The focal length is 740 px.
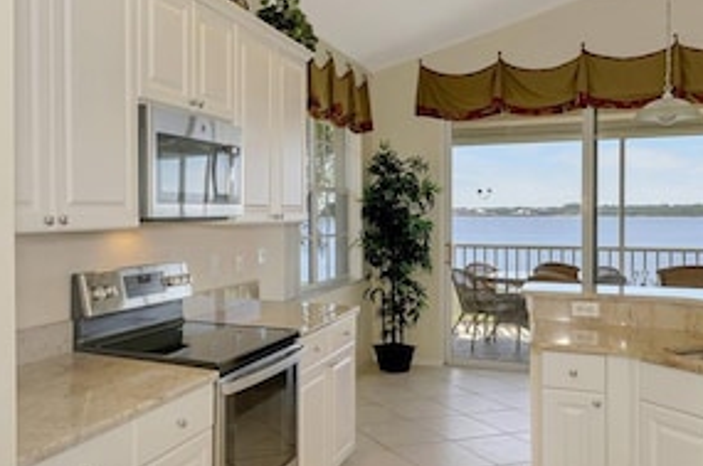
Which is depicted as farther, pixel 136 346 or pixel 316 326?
pixel 316 326

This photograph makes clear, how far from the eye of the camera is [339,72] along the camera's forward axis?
598 centimetres

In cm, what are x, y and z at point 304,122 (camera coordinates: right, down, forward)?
(-29, -65, 428)

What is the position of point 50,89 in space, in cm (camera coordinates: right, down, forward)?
(-87, -41, 200)

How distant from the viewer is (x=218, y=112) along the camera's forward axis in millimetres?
3046

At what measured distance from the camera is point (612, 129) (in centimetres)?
647

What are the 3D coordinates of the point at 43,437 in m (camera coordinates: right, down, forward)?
(-0.71, 0.47, 1.60)

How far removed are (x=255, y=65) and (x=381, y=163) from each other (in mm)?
3109

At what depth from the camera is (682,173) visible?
251 inches

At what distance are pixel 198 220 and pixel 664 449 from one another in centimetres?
189

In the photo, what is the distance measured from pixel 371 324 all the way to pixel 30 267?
4.55m

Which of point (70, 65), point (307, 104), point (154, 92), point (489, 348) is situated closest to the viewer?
point (70, 65)

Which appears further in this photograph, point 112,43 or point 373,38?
point 373,38

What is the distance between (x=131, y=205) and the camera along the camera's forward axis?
7.90 feet

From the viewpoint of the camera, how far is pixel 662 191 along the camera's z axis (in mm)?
6429

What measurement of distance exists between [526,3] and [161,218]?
14.8 ft

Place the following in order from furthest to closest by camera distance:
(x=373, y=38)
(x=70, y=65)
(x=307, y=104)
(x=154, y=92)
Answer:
(x=373, y=38) > (x=307, y=104) > (x=154, y=92) > (x=70, y=65)

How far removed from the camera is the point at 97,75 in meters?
2.21

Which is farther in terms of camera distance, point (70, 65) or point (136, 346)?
point (136, 346)

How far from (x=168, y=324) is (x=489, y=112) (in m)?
4.11

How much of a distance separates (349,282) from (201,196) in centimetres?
354

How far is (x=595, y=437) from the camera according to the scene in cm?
311

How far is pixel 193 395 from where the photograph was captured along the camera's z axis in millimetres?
2239
